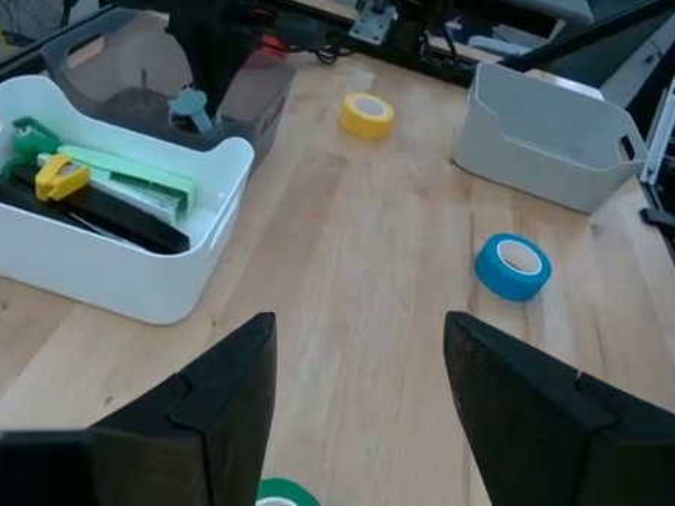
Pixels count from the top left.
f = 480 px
Which of the image's two halves, left or right, should you print if you want the blue tape in the print?
=> Right
If the robot kept only the left half of the image, would the blue tape still be visible?
=> No
